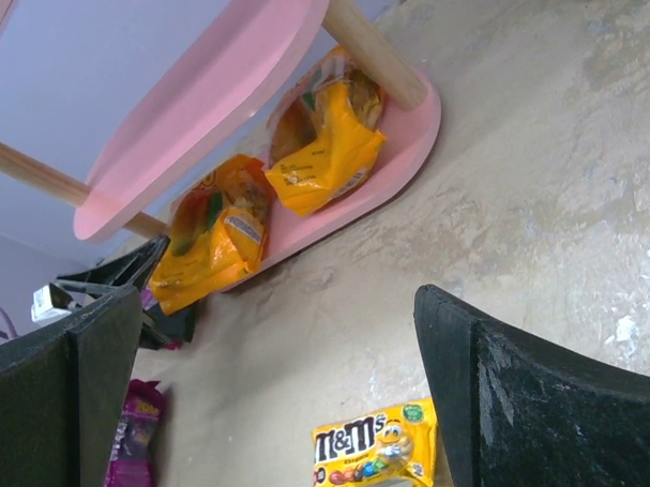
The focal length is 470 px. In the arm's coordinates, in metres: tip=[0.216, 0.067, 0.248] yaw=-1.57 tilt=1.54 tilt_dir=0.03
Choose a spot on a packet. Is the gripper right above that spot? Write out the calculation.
Packet: pixel (326, 137)
Where the gripper would land: (552, 432)
Offset right in the picture ≈ -0.081 m
Offset up in the picture ≈ 0.257 m
Picture right, in the arm's axes = (cos(yaw), sin(yaw)) = (cos(-1.57), sin(-1.57)) = (0.001, -1.000)
Picture up, in the arm's axes = (-sin(yaw), cos(yaw)) = (1.000, 0.001)
Move = offset right × picture right + offset up × picture up = -0.081 × (0.001, -1.000) + 0.257 × (1.000, 0.001) = (0.257, 0.081) m
Target = tip + move = (0.216, 0.067) + (0.257, 0.081) = (0.473, 0.148) m
Distance to move = √(0.257² + 0.081²) = 0.269 m
Lined up (within 0.02 m)? 0.269 ≥ 0.02, so no
